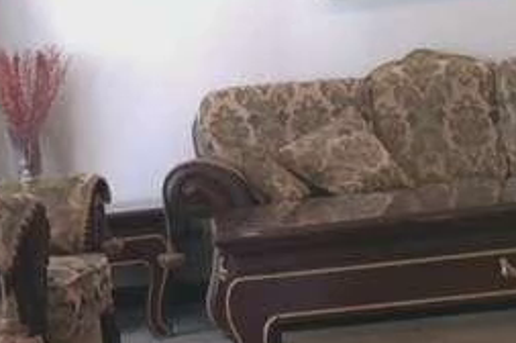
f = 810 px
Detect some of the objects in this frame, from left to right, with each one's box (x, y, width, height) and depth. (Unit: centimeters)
- glass vase: [8, 135, 35, 47], 364.7 cm
- small wooden side table: [104, 204, 80, 133], 303.2 cm
- floral throw pillow: [212, 147, 98, 55], 302.0 cm
- floral throw pillow: [277, 112, 135, 82], 321.2 cm

